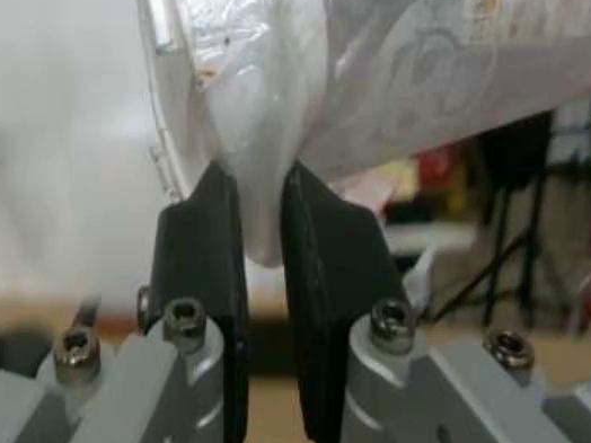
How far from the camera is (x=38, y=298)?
2.891ft

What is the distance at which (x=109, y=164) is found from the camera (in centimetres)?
69.4

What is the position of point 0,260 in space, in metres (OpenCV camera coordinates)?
(-0.508, 0.053, 0.877)

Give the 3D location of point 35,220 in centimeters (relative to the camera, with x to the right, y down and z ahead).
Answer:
(-41.9, 0.0, 82.6)

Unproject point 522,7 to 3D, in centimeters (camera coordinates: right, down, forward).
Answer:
(6.2, -4.5, 15.9)

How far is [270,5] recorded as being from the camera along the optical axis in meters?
0.118

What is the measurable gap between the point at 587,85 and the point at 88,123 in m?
0.671

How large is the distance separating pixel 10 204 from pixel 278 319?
0.488 metres

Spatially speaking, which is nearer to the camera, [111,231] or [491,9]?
[491,9]

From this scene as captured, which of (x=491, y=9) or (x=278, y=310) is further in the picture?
(x=278, y=310)

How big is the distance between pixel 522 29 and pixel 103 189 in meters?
0.643

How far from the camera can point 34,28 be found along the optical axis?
0.706m

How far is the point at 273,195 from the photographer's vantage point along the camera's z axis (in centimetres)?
12.9

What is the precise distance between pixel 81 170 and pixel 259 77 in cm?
66.5

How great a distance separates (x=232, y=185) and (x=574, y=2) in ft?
0.376

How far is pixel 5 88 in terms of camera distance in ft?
2.485

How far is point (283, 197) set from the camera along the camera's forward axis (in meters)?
0.127

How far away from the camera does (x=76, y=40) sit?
2.284 ft

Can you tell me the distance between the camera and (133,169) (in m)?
0.688

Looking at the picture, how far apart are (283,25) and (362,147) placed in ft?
0.147
